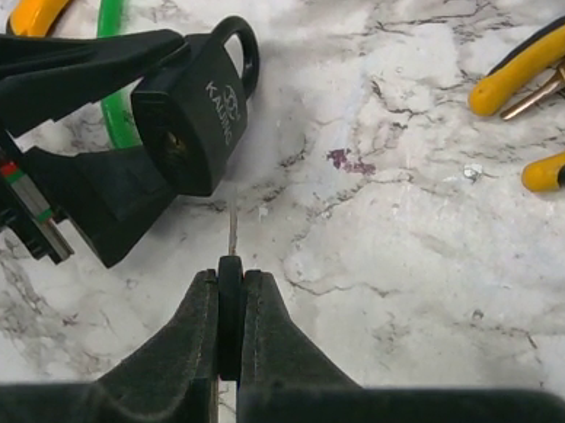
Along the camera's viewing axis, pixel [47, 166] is 29.3 cm out.
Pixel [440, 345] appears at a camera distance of 22.6 cm.
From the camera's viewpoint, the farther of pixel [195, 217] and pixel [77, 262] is pixel [77, 262].
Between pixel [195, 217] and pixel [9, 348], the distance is 18.0 cm.
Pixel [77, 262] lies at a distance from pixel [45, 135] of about 9.9 cm.
